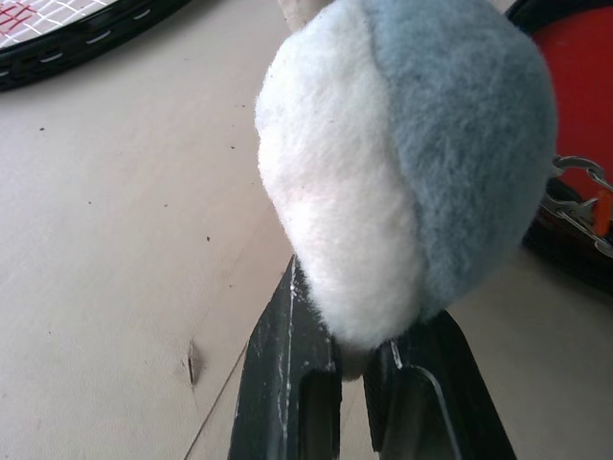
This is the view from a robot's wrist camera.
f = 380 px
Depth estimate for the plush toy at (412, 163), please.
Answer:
I'd say 5.5 cm.
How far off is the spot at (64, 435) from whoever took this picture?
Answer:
It's about 11.0 cm away.
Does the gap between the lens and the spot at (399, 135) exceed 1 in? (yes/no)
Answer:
Yes
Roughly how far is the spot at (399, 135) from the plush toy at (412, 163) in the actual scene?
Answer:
roughly 0.4 cm
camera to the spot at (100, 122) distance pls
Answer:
Roughly 18.2 cm from the viewpoint.
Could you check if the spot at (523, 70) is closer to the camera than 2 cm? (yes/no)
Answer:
No
